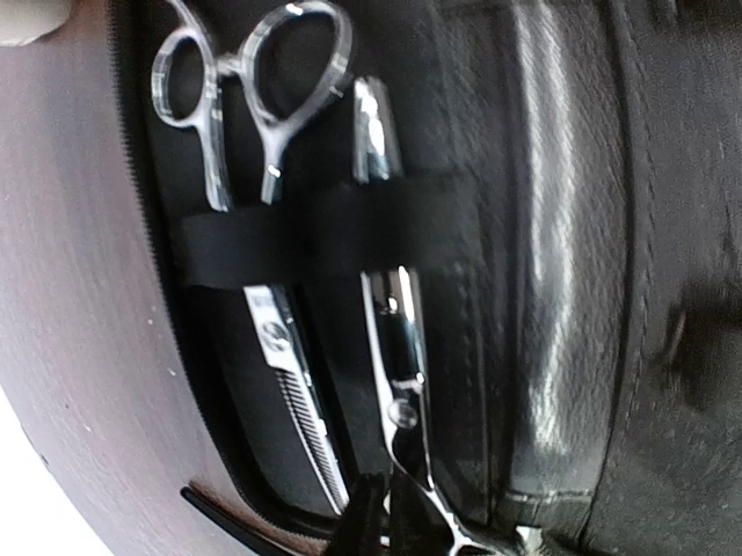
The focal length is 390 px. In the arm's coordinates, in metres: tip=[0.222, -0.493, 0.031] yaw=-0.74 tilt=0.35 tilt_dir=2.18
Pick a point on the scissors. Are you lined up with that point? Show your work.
Scissors: pixel (269, 304)
Spot straight below the gripper: (394, 471)
Error right in the image ≈ -0.030 m
Error up in the image ≈ 0.048 m
Image right, in the arm's axes = (cos(yaw), sin(yaw)) = (cos(-0.74), sin(-0.74)) = (0.738, -0.674)
Image up, in the arm's axes = (-sin(yaw), cos(yaw)) = (0.674, 0.738)
Move = error right × image right + error up × image up = -0.030 × (0.738, -0.674) + 0.048 × (0.674, 0.738) = (0.010, 0.056) m
Target = tip + move = (0.222, -0.493) + (0.010, 0.056) = (0.232, -0.437) m
Distance to move = √(0.010² + 0.056²) = 0.057 m
Lined up (within 0.02 m)? 0.057 ≥ 0.02, so no
